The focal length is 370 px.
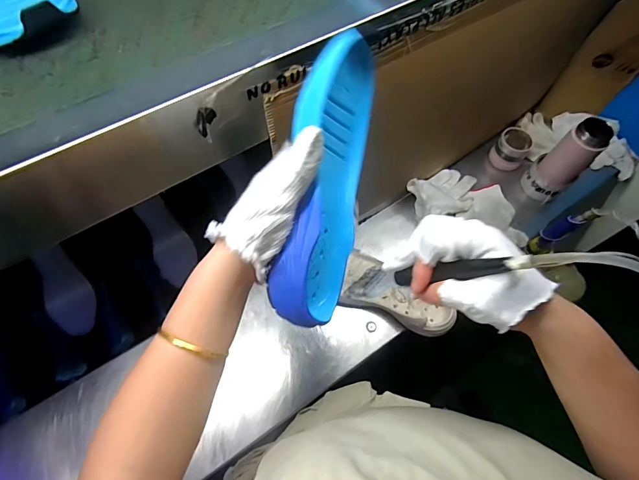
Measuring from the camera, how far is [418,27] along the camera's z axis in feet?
1.311

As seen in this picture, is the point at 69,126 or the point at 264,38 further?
the point at 264,38

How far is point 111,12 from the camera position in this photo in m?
0.354

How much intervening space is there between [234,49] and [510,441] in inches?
15.43

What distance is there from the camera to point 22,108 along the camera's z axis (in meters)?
0.298

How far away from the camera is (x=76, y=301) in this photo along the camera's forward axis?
66.0 cm

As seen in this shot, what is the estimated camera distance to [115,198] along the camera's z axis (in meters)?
0.653

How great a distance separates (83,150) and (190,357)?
0.476m

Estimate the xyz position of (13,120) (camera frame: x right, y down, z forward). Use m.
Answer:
(-0.242, -0.094, 0.292)

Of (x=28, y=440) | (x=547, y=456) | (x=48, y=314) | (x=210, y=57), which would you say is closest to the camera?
(x=547, y=456)

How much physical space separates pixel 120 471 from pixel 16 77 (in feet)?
1.070

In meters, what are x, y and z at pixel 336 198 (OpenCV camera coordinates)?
(0.016, -0.039, 0.351)

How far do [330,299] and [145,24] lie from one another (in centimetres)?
31.2

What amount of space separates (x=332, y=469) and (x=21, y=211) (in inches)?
21.29

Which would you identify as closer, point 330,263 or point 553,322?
point 553,322

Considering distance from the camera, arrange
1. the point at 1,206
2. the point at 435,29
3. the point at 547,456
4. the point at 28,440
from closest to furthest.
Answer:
the point at 547,456 → the point at 435,29 → the point at 1,206 → the point at 28,440

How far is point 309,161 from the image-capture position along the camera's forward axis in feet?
0.936

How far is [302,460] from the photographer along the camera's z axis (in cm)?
24.3

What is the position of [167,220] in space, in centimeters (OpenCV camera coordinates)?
(-29.7, -3.7, 72.3)

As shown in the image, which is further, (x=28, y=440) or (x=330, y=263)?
(x=28, y=440)

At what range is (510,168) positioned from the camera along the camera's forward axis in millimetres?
813

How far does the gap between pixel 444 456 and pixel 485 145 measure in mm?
732

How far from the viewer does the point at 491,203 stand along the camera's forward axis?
745 mm
